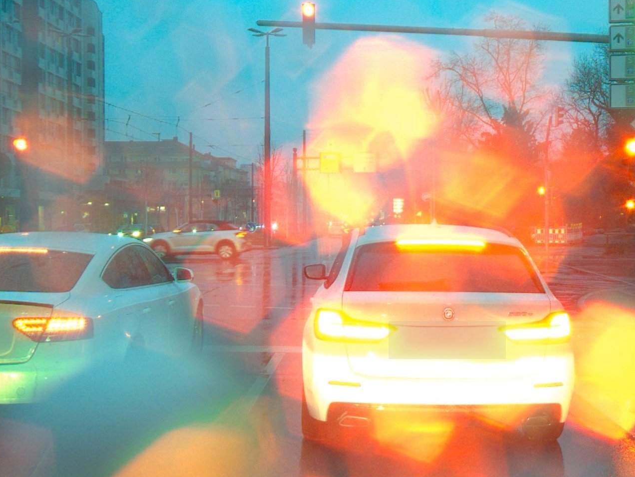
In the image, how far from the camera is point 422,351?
4823 mm

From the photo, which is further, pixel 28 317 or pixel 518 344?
pixel 28 317

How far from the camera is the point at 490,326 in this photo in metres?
4.81

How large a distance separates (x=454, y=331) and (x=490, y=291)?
0.32m

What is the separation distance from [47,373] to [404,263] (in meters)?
2.32

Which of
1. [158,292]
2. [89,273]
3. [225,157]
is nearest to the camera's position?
[89,273]

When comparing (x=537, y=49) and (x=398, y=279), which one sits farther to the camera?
(x=537, y=49)

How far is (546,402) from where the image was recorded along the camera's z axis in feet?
15.7

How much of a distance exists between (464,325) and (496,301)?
24 cm

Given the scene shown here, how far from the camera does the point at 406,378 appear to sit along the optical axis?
481cm

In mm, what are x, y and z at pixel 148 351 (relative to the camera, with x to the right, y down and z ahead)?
(-1293, 833, 6379)

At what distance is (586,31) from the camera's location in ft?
52.3

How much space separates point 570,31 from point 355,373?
13122 mm

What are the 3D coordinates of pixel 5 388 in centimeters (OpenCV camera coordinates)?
(-189, 87, 512)

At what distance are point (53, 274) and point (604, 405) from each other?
3.53 metres

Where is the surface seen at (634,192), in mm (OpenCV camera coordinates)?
(29052, -4046, 71717)

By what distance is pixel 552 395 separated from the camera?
15.6ft

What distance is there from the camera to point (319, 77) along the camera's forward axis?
2694 inches

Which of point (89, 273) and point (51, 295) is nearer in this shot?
point (51, 295)

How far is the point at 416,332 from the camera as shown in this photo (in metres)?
4.83

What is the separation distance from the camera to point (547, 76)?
16.3 m

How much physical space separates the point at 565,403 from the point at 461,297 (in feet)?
2.81

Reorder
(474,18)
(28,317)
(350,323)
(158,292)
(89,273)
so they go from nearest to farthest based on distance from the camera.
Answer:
(474,18)
(350,323)
(28,317)
(89,273)
(158,292)
